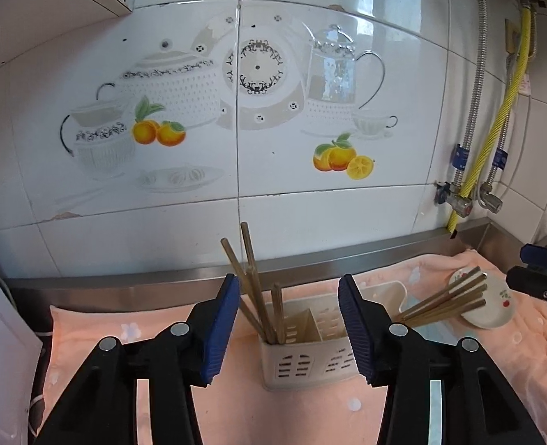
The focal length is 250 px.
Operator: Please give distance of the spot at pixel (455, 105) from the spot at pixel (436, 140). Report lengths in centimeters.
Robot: About 8.0 centimeters.
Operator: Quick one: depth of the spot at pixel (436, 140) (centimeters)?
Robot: Approximately 35.1 centimeters.
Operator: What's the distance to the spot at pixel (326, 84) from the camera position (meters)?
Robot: Looks like 0.272 meters.
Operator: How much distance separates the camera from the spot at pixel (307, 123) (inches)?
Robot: 11.6 inches.
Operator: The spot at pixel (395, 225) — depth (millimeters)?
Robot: Depth: 427 millimeters.
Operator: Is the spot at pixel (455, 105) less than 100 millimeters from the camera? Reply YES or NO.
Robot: NO.
